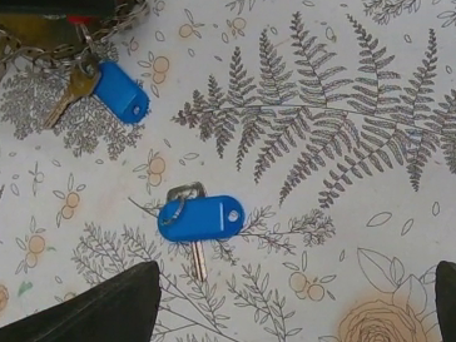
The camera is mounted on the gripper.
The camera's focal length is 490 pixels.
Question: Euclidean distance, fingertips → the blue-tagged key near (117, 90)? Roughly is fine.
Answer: 197 mm.

